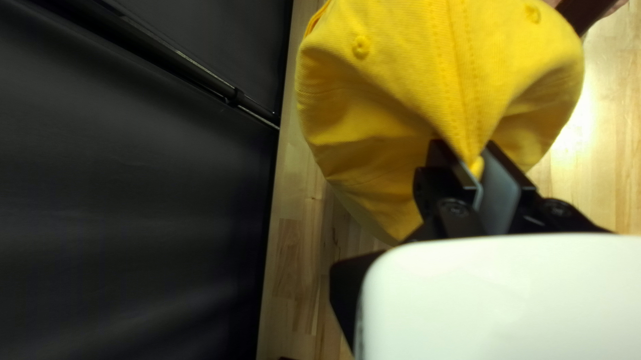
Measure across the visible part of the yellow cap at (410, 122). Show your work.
True size: about 12.0 cm
Edges: (300, 122), (567, 122)
Size in pixels = 567 - 300 = 267 px
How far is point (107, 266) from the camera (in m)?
0.438
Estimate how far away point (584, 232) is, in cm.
9.9
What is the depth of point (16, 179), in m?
0.331
